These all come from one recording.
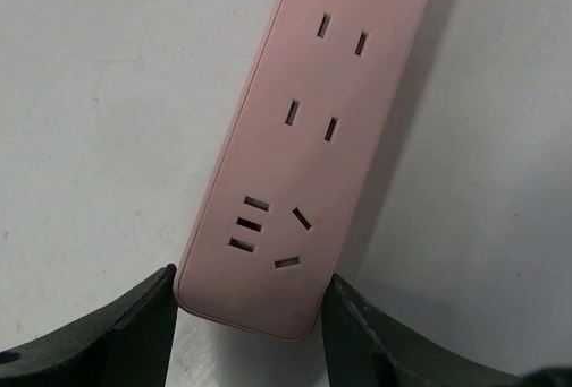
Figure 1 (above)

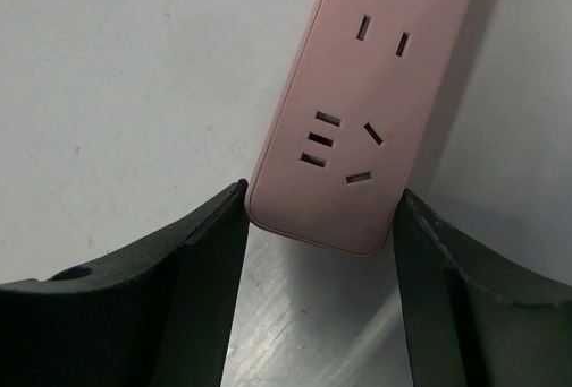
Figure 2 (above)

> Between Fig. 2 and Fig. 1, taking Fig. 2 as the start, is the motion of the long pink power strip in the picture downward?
yes
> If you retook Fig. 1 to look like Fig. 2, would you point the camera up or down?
down
